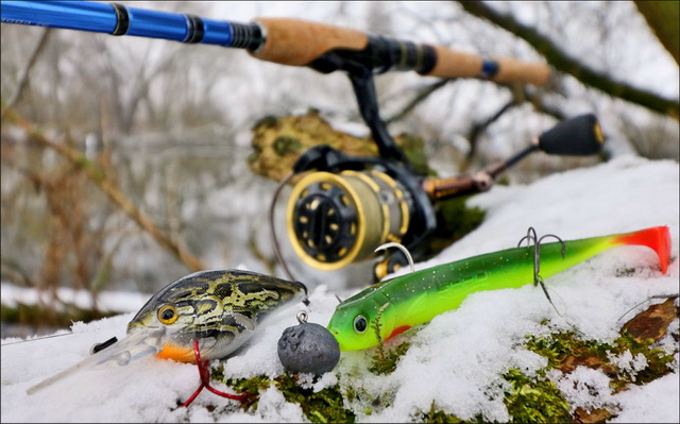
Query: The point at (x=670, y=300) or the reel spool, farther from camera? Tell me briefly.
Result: The reel spool.
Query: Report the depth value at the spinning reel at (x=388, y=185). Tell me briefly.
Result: Roughly 11.7 inches from the viewpoint.
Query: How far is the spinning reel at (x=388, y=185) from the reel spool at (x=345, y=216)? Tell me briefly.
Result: 1.4 inches or so.
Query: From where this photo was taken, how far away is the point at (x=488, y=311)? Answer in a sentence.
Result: The depth is 7.6 inches.
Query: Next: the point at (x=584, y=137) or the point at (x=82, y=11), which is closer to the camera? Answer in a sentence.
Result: The point at (x=82, y=11) is the nearer one.
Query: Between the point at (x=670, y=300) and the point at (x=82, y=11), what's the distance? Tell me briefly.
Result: Around 7.7 inches, point to point.
